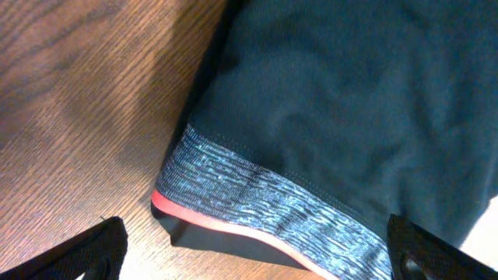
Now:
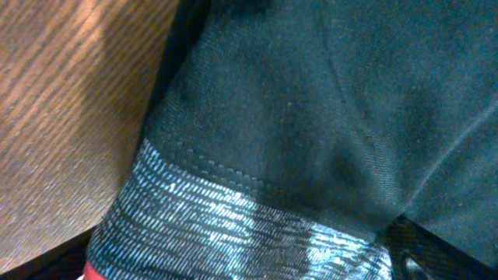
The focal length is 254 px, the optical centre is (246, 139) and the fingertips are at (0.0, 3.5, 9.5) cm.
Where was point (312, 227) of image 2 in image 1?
[278, 178]
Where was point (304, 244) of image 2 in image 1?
[273, 189]
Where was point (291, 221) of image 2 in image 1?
[264, 171]
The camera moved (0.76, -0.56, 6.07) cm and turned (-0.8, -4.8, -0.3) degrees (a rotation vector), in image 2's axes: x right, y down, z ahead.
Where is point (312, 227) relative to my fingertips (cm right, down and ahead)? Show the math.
In image 1: (278, 178)
Lens distortion: small
Without the rotation = (278, 178) rotated by (0.8, 4.8, 0.3) degrees = (300, 175)
Parallax in y = 175 - 227 = -52 px
Pixels from centre = 175 - 139 = 36 px
Depth = (focal length * move down - pixels from centre * move ahead) / parallax = (254 * (-0.56) - 36 * 6.07) / (-52) = (-142.24 - 218.52) / (-52) = -360.76 / (-52) = 6.9 cm
Right of the camera = (x - centre x) * depth / focal length = (312 - 246) * 6.9 / 254 = 1.8 cm
Down from the camera = (y - centre y) * depth / focal length = (227 - 139) * 6.9 / 254 = 2.4 cm
Offset = (right, down, depth) - fingertips = (1.8, 2.4, 6.9) - (0.0, 3.5, 9.5) = (1.8, -1.1, -2.6) cm
Between the fingers? no
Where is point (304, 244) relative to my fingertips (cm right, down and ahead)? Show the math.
In image 1: (273, 189)
Lens distortion: small
Without the rotation = (273, 189) rotated by (0.8, 4.8, 0.3) degrees = (294, 186)
Parallax in y = 186 - 244 = -58 px
Pixels from centre = 186 - 139 = 47 px
Depth = (focal length * move down - pixels from centre * move ahead) / parallax = (254 * (-0.56) - 47 * 6.07) / (-58) = (-142.24 - 285.29) / (-58) = -427.53 / (-58) = 7.4 cm
Right of the camera = (x - centre x) * depth / focal length = (304 - 246) * 7.4 / 254 = 1.7 cm
Down from the camera = (y - centre y) * depth / focal length = (244 - 139) * 7.4 / 254 = 3.1 cm
Offset = (right, down, depth) - fingertips = (1.7, 3.1, 7.4) - (0.0, 3.5, 9.5) = (1.7, -0.4, -2.1) cm
Between the fingers? maybe
